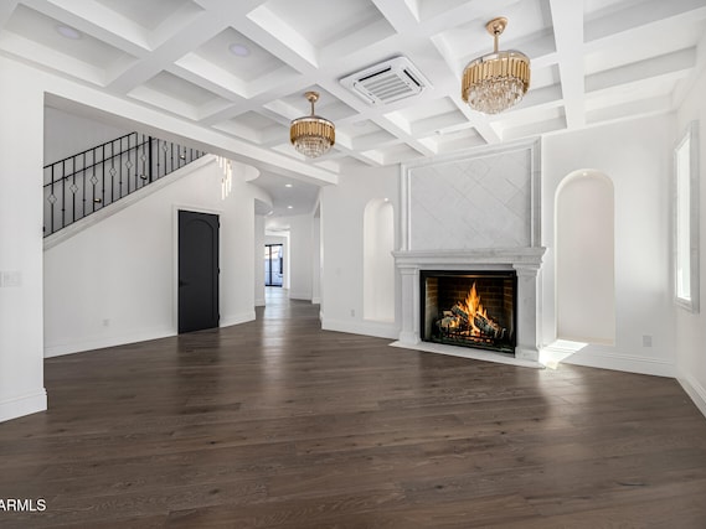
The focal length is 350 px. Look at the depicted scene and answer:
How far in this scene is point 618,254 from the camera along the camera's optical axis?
3957 mm

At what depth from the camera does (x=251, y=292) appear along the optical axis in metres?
7.87

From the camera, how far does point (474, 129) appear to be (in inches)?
175

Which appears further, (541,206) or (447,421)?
(541,206)

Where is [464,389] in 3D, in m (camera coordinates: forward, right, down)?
(3.39, 1.09, 1.22)

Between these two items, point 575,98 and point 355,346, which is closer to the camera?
point 575,98

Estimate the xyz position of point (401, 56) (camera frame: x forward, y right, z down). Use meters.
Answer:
(2.78, 0.39, -1.66)

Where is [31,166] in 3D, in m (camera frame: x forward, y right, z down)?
(2.91, -2.65, -0.81)

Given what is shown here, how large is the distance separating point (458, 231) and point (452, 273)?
24.6 inches

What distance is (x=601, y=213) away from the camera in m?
4.45

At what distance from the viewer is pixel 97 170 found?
644 centimetres

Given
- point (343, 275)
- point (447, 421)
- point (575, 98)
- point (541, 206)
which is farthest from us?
point (343, 275)

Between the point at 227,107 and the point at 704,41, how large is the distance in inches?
163

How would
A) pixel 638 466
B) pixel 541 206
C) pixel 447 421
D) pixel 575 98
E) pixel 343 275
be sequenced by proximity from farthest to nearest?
pixel 343 275 > pixel 541 206 > pixel 575 98 > pixel 447 421 > pixel 638 466

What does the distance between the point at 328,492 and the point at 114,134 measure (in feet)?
24.7

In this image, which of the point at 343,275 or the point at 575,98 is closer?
the point at 575,98

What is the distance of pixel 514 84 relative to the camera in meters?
2.40

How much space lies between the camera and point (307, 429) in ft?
8.42

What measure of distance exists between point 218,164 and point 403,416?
20.0 feet

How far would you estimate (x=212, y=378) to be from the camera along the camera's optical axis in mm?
3741

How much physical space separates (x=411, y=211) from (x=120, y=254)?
458 cm

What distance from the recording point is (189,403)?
3.06 m

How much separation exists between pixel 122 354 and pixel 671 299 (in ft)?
21.8
